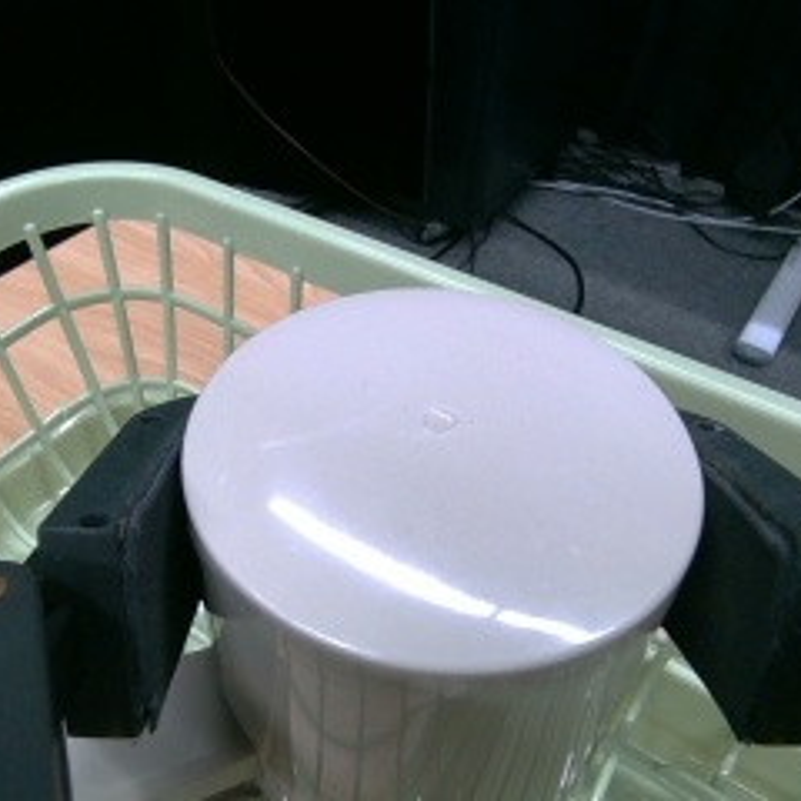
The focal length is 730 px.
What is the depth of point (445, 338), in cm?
9.5
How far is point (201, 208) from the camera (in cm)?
25.1
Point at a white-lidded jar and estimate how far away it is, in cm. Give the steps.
Position in the image: (442, 472)
Endpoints: (199, 547), (696, 538)
Span in the image = sqrt((696 - 199)**2 + (547 - 538)**2) = 497 px
Real span ~ 5.0 cm
Depth = focal length * real span / span in the image = 730 * 5.0 / 497 = 7.3 cm
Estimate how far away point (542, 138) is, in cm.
174.7
